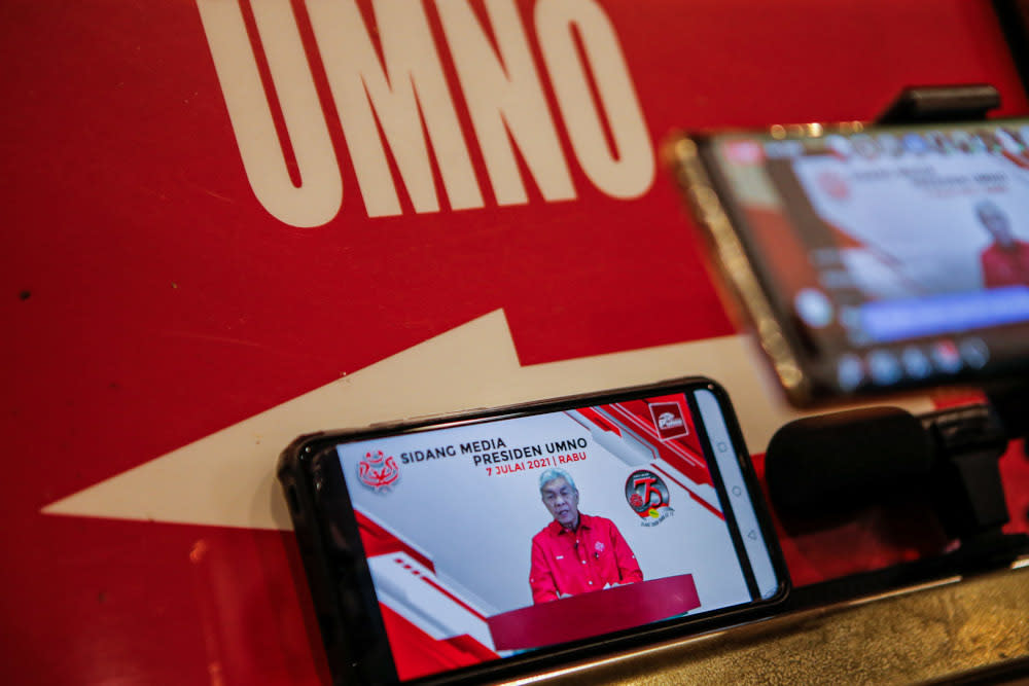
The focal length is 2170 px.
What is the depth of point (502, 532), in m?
0.690
